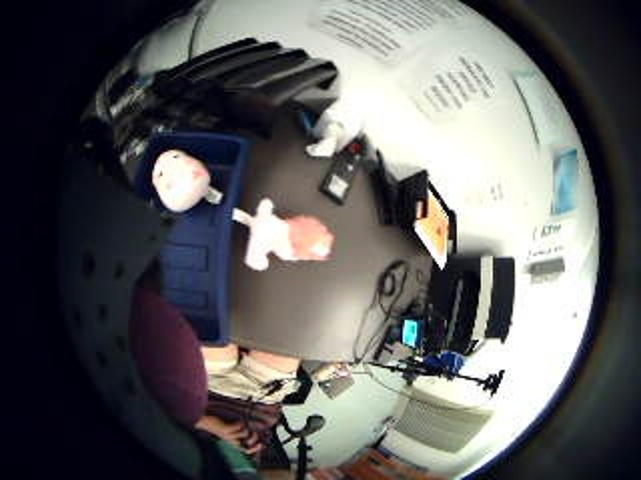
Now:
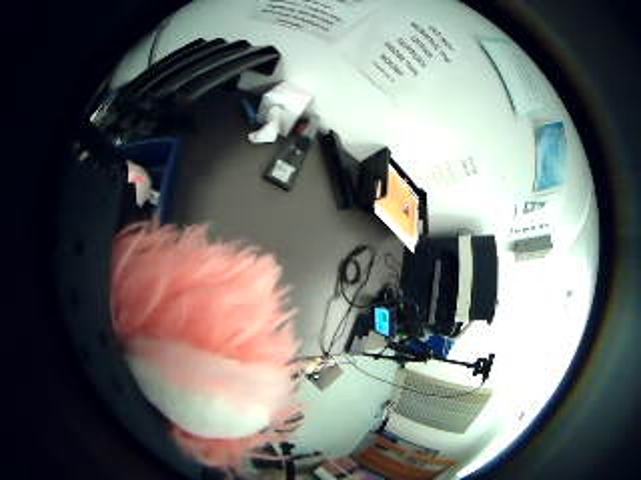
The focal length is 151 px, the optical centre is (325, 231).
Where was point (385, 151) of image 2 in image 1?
[424, 173]
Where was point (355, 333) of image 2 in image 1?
[384, 342]
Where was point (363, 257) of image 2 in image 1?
[399, 271]
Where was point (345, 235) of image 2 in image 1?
[386, 249]
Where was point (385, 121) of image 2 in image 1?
[428, 145]
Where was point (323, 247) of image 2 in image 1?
[367, 259]
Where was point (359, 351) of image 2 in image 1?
[384, 360]
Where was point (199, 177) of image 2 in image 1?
[259, 181]
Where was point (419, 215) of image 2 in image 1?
[449, 235]
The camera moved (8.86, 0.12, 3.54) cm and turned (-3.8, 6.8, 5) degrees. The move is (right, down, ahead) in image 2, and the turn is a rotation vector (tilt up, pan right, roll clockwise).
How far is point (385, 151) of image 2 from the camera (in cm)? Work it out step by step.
Same point in image 1: (424, 173)
Lens distortion: too large to triangulate
Depth ≈ 49.4 cm
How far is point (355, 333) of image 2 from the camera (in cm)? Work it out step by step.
Same point in image 1: (384, 342)
Lens distortion: too large to triangulate
Depth ≈ 45.8 cm
